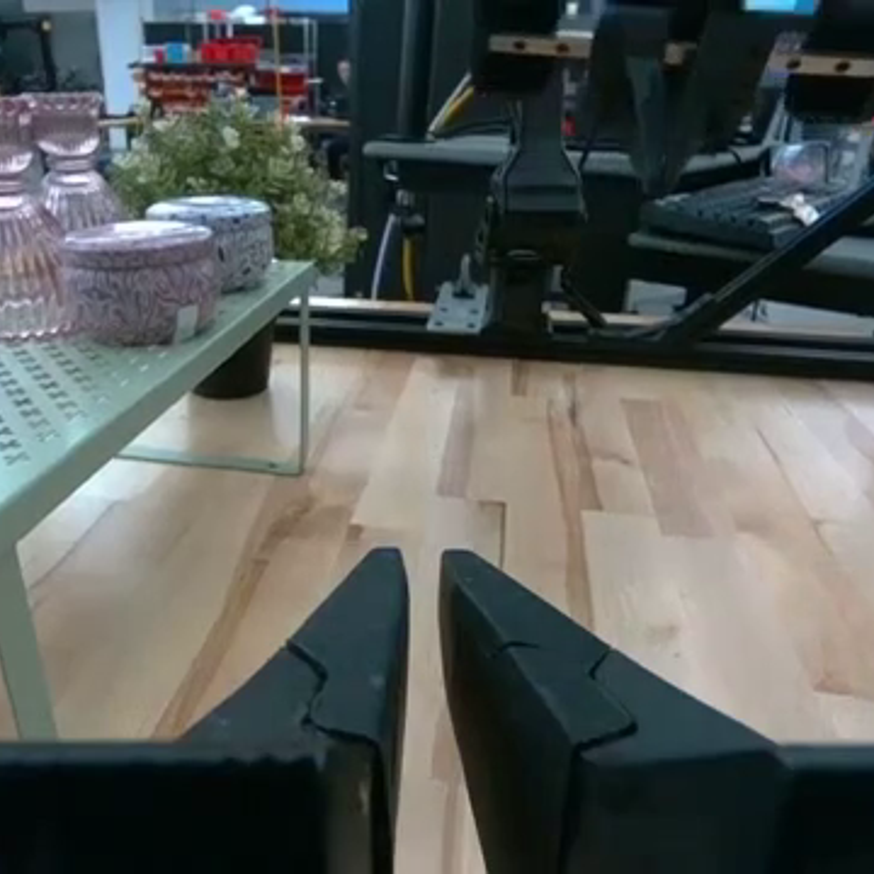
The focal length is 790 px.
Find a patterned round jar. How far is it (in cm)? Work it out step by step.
Pixel: (139, 265)
Edges: (66, 282), (217, 282)
Span in pixels = 217 - 66 = 151 px
True span ≈ 6.1 cm
Depth = focal length × true span / span in pixels = 790 × 6.1 / 151 = 31.9 cm
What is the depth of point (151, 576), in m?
0.410
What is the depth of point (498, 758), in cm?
7.9
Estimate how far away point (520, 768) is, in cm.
7.2
